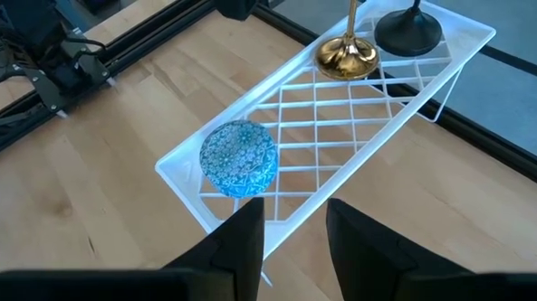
Is my hand nearer to the blue patterned round bowl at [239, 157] or to the black candlestick?
Answer:
the blue patterned round bowl
